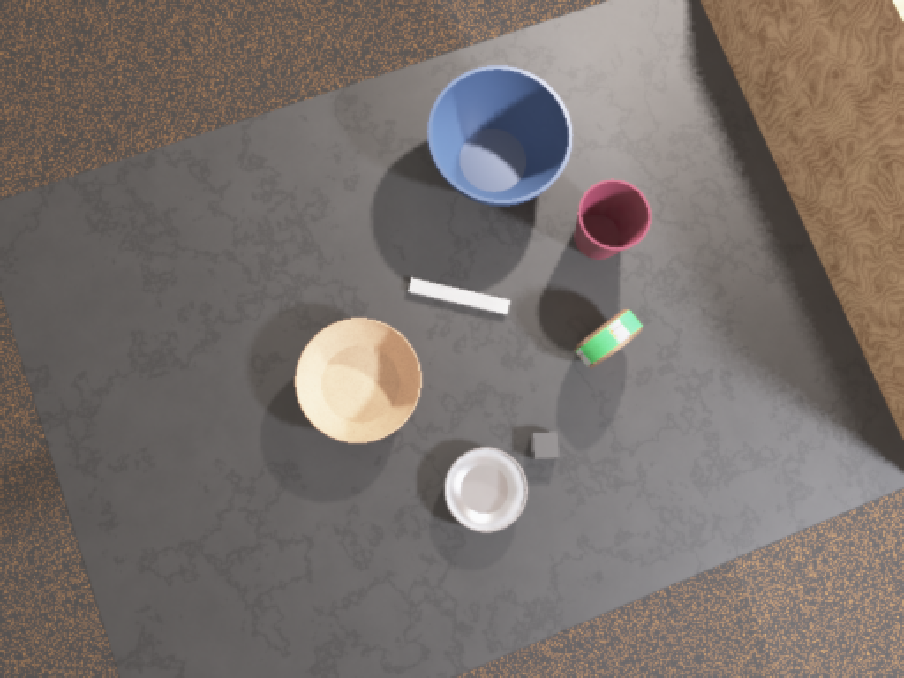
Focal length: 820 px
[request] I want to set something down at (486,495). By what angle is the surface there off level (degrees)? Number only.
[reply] 0
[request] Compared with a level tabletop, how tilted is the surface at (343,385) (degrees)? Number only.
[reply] 0
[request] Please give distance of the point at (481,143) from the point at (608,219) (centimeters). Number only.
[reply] 20.1
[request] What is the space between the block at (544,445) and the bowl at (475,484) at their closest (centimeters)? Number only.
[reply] 2.2
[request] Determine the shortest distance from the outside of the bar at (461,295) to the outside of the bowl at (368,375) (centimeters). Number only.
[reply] 6.7
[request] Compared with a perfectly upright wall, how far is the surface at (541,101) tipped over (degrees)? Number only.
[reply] 18
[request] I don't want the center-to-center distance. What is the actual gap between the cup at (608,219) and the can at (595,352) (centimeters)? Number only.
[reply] 7.2
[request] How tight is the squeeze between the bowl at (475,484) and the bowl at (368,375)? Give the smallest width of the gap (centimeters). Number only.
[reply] 8.1
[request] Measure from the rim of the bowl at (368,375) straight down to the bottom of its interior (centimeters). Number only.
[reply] 4.1
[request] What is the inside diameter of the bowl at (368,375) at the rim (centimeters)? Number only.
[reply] 15.1
